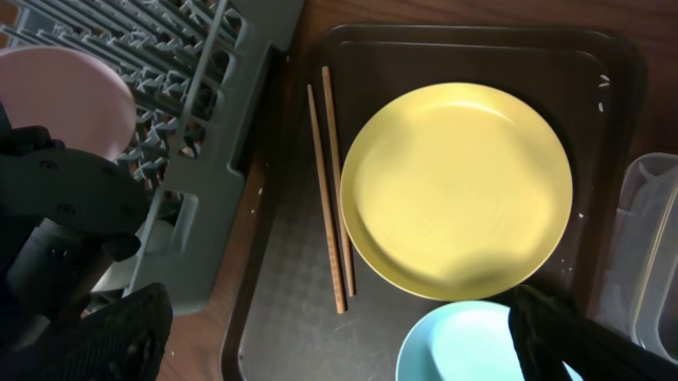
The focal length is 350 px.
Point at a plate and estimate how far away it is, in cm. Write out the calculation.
Position in the image: (458, 175)
Edges: (341, 191), (572, 191)
Span in the image = 572 - 341 = 231 px
Real span ~ 18.8 cm
Depth = focal length * real span / span in the image = 350 * 18.8 / 231 = 28.5 cm
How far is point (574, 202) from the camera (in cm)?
27.0
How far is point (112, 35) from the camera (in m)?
0.515
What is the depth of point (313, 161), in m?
0.367
